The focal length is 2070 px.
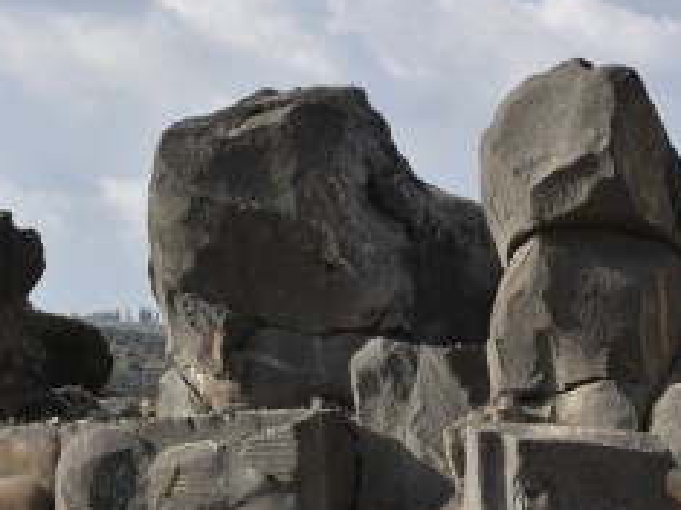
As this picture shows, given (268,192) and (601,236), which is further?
(268,192)

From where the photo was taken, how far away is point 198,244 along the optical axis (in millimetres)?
11634

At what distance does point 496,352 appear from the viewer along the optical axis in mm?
9723

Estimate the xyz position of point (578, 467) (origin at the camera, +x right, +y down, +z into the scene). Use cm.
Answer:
(84, 76, 737)

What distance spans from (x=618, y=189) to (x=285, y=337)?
2.75 meters

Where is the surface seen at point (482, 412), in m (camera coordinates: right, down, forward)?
(0.65, 0.72, 9.51)

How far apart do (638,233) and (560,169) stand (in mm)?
522

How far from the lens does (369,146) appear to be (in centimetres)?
1210

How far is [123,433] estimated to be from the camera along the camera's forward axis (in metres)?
10.4

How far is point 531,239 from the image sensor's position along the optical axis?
983 centimetres

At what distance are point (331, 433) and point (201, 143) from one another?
2464mm

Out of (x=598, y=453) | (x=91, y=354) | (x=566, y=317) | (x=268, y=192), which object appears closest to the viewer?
(x=598, y=453)

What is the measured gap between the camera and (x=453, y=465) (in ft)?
31.1

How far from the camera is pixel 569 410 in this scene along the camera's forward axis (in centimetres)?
947

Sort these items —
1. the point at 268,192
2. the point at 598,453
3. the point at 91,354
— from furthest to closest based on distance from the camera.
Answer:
the point at 91,354, the point at 268,192, the point at 598,453

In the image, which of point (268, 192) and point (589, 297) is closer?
point (589, 297)

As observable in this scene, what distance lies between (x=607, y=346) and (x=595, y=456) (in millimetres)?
2141

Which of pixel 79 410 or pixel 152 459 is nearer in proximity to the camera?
pixel 152 459

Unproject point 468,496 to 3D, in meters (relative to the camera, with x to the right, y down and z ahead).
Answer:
(0.48, 0.91, 7.77)

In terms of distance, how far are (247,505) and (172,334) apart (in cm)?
222

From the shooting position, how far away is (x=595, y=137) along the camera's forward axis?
9561 mm

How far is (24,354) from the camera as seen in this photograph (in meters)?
13.2

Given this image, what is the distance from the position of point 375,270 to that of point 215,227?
3.06 feet
